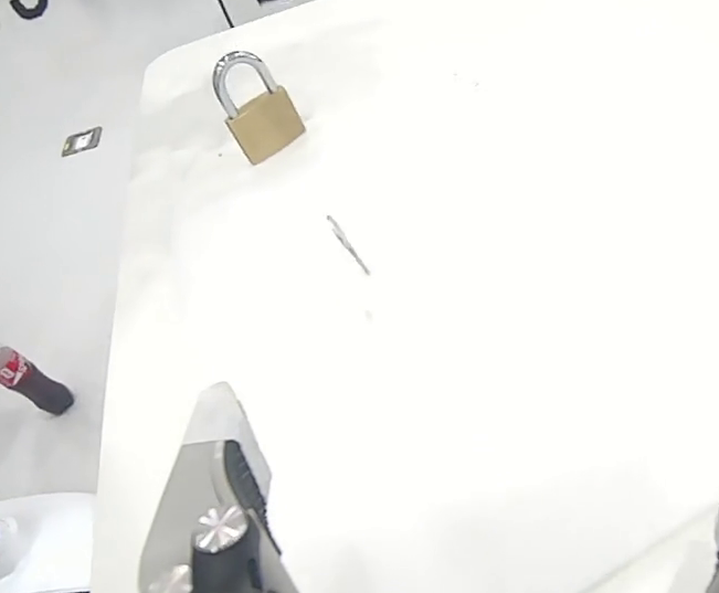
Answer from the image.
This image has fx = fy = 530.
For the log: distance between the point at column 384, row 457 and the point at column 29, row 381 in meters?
Around 1.283 m.
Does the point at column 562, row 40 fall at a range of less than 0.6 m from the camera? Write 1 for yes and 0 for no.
1
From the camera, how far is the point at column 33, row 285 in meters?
1.728 m.
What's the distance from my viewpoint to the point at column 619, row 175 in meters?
The point at column 619, row 175 sits about 0.280 m away.
